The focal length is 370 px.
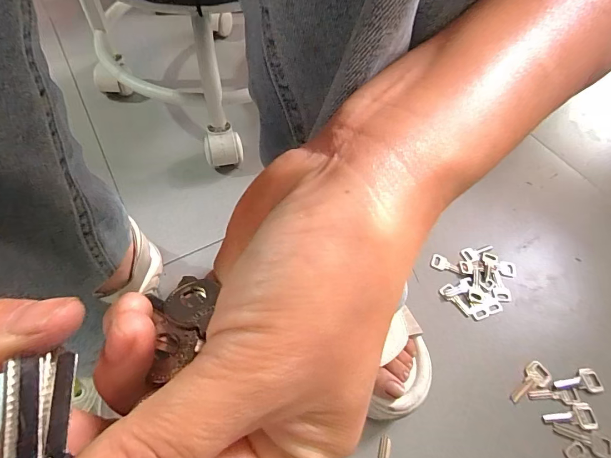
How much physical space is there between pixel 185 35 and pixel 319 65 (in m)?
0.652

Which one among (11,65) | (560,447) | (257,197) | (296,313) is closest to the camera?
(296,313)

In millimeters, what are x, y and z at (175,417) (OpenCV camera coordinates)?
(-26, 37, 73)

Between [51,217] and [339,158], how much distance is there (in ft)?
0.699

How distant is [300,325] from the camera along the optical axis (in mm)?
76

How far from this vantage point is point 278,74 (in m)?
0.187

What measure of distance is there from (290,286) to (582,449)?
42.4 centimetres

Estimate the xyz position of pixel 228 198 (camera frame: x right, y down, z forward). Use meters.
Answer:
(-0.103, -0.041, 0.488)

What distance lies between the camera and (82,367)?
0.698 ft

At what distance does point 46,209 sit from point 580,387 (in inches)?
19.43

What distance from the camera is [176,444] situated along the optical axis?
7.1cm

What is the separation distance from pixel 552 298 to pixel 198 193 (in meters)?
0.459

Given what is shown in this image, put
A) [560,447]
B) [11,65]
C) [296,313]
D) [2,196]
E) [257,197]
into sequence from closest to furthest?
[296,313] → [257,197] → [11,65] → [2,196] → [560,447]

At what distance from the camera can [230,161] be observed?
19.33 inches

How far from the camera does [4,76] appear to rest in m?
0.159

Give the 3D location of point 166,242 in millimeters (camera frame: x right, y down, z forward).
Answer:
(-170, 17, 448)

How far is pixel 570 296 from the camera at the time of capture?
1.451 feet

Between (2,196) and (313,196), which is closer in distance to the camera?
(313,196)

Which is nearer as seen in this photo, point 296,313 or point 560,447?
point 296,313

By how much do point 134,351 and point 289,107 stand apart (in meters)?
0.154

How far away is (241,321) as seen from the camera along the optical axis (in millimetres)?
79

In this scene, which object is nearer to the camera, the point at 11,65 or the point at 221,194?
the point at 11,65

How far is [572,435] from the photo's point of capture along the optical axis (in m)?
0.352
